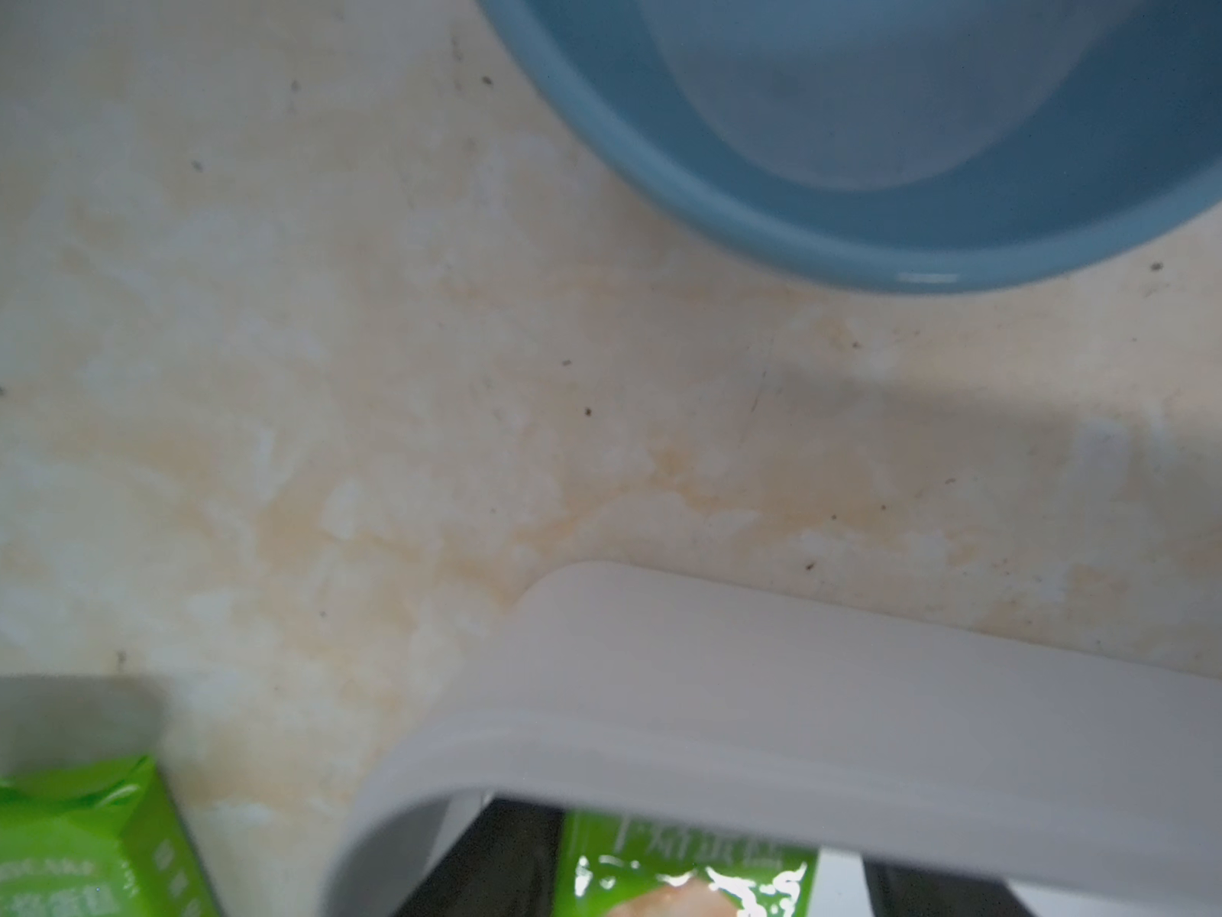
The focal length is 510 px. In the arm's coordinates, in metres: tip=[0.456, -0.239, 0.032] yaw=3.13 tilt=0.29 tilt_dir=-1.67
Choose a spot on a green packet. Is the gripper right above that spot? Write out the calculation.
Green packet: pixel (638, 867)
Going straight down, the gripper lands at: (688, 766)
Offset right in the image ≈ -0.008 m
Offset up in the image ≈ -0.005 m
Image right, in the arm's axes = (cos(yaw), sin(yaw)) = (cos(3.13), sin(3.13)) = (-1.000, 0.012)
Image up, in the arm's axes = (-sin(yaw), cos(yaw)) = (-0.012, -1.000)
Move = offset right · image right + offset up · image up = -0.008 · (-1.000, 0.012) + (-0.005) · (-0.012, -1.000) = (0.008, 0.005) m
Target = tip + move = (0.456, -0.239) + (0.008, 0.005) = (0.464, -0.234) m
Length of the move = √(0.008² + 0.005²) = 0.009 m
Lined up (within 0.02 m)? 0.009 < 0.02, so yes
